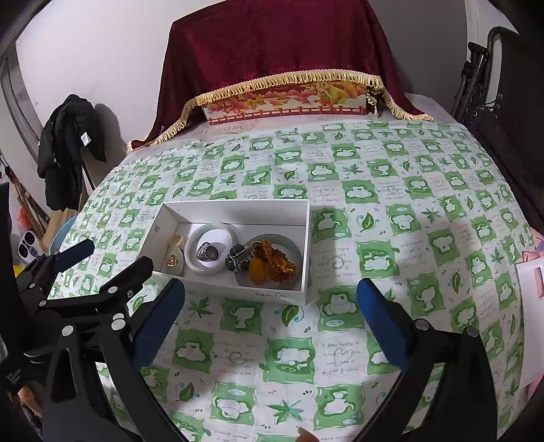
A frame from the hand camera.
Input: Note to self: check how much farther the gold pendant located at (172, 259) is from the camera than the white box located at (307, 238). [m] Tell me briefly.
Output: by 0.052 m
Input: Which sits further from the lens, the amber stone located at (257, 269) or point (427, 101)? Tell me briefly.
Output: That would be point (427, 101).
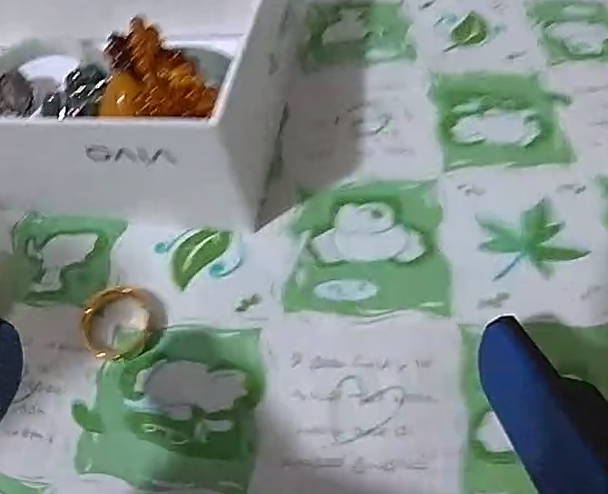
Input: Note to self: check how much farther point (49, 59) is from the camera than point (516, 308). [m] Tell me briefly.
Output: by 0.085 m
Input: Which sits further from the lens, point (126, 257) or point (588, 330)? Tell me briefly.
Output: That would be point (126, 257).
